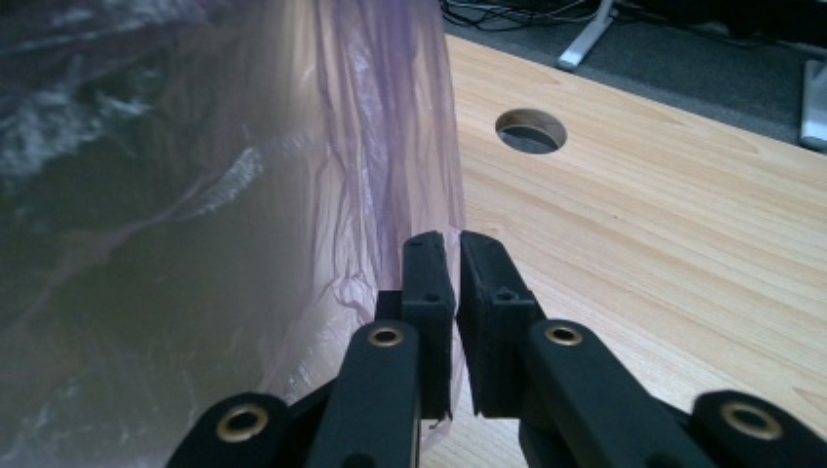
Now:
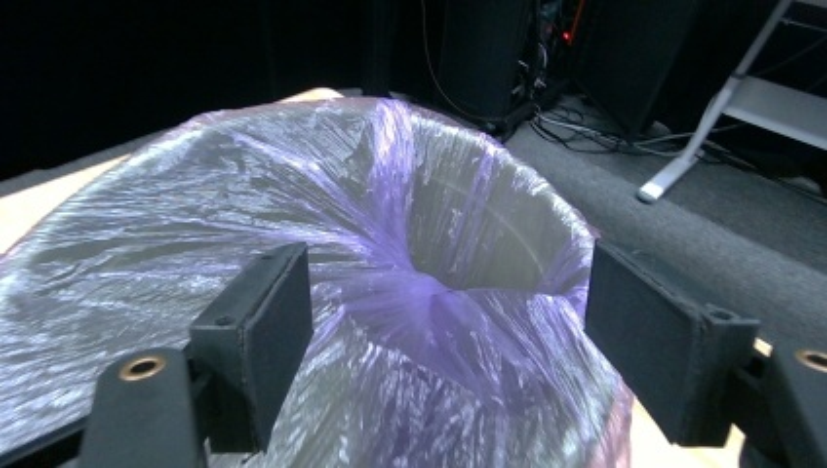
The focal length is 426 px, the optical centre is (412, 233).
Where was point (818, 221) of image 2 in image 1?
[728, 62]
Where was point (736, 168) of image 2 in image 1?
[650, 24]
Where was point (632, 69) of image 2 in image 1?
out of view
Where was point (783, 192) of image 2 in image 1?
[695, 39]
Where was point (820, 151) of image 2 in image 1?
out of view
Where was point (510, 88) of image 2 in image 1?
out of view
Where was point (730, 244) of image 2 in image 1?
[652, 98]
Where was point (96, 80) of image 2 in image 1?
out of view
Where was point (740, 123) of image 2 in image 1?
out of view
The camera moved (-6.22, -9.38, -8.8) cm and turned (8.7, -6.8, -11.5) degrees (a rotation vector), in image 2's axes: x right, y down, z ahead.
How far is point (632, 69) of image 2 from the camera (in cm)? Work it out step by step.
In image 1: out of view, so can't triangulate
Estimated depth ≈ 156.7 cm
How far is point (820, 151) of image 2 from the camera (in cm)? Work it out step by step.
In image 1: out of view, so can't triangulate
Estimated depth ≈ 158.5 cm
